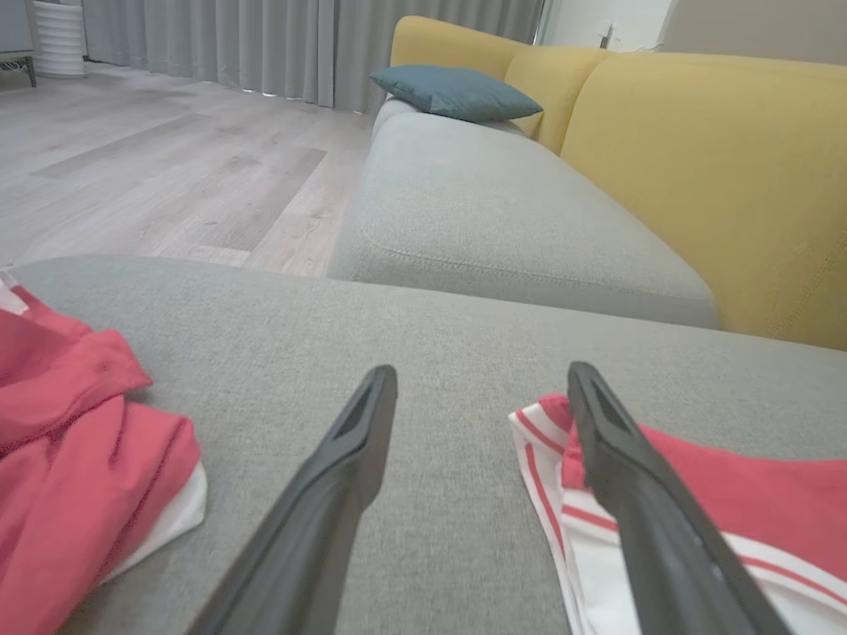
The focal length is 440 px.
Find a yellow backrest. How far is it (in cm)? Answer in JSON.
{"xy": [833, 183], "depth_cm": 53.8}
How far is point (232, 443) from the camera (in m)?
0.194
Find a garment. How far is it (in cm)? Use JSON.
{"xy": [53, 466], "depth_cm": 13.8}
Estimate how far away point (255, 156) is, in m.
1.771
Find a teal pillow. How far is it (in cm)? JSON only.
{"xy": [453, 92], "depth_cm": 143.9}
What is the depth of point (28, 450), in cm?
13.9
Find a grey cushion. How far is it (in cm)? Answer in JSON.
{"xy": [481, 221], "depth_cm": 59.3}
